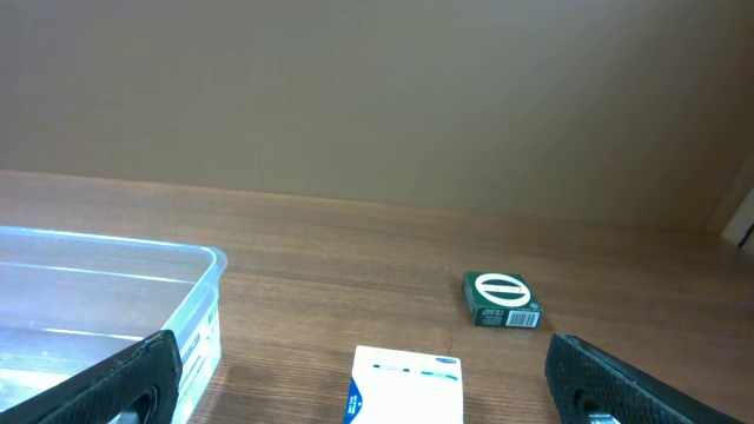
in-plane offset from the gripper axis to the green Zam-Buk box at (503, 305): right by 126 millimetres, down by 169 millimetres
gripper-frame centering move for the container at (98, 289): left by 210 millimetres, down by 102 millimetres
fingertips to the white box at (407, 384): 189 millimetres
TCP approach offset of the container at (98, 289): 163 millimetres
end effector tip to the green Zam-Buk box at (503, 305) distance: 313 millimetres
